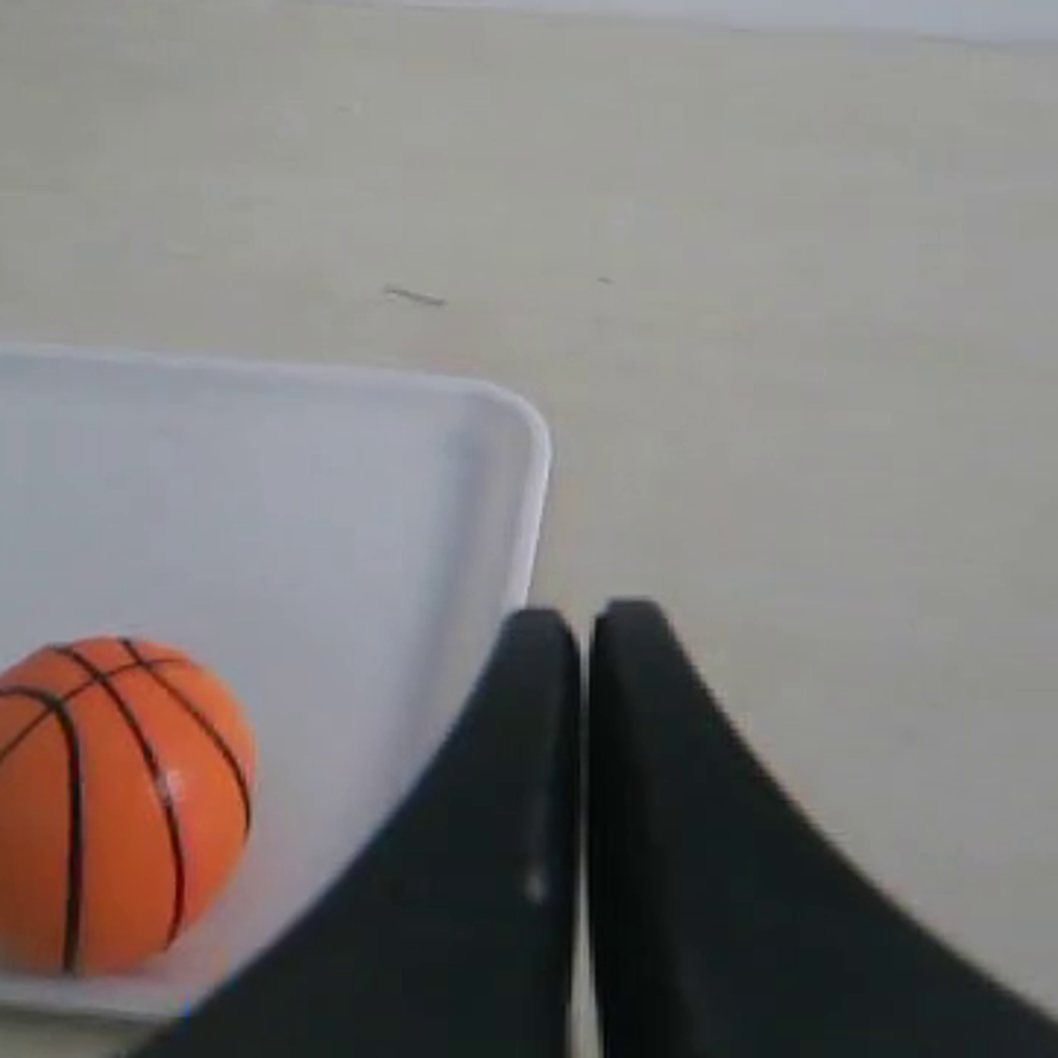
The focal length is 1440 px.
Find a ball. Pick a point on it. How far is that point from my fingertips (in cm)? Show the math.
Where the fingertips would meet: pixel (578, 706), depth ≈ 12.0 cm
Ball: pixel (95, 801), depth ≈ 25.7 cm
Ahead = object depth - fingertip depth = 25.7 - 12.0 = 13.7 cm
Right of the fingertips ≈ -8.6 cm
Down from the fingertips ≈ 5.3 cm
Total distance = √(ahead² + right² + down²) = √(13.7² + (-8.6)² + 5.3²) = 17.0 cm
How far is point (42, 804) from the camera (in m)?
0.254
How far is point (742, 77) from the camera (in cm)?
62.2
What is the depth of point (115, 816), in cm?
25.8
